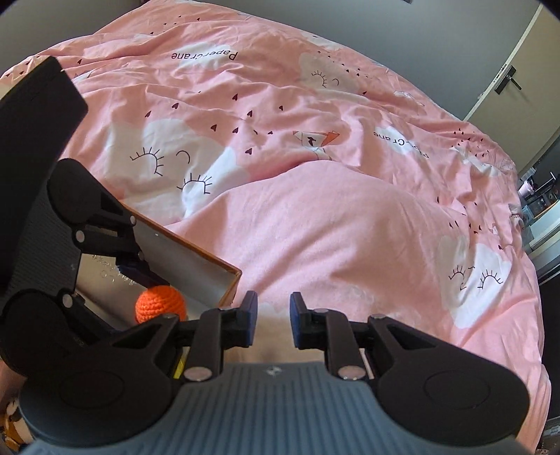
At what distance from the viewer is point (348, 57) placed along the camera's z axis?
71.3 cm

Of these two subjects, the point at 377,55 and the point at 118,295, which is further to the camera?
the point at 377,55

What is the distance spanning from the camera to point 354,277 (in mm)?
246

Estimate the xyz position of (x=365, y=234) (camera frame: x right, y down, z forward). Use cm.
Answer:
(9.6, -0.2, 27.0)

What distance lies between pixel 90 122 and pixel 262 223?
30.2 cm

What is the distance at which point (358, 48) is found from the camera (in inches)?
49.81

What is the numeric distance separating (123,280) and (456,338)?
446mm

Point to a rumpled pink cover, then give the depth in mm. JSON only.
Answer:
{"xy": [315, 210], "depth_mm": 279}

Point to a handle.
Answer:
(506, 81)

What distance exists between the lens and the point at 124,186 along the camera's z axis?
29.5 centimetres

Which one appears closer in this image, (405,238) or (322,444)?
(322,444)

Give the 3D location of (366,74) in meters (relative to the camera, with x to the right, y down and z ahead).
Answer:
(0.284, -0.505, 0.672)

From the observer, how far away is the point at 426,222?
0.33 metres

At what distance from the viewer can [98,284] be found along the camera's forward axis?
0.780ft

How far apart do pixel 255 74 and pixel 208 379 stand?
57.1cm

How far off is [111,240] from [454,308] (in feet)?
1.44

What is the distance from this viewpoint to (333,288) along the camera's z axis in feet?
0.77

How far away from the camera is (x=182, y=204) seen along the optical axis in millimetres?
315

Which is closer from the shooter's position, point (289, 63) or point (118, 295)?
point (118, 295)
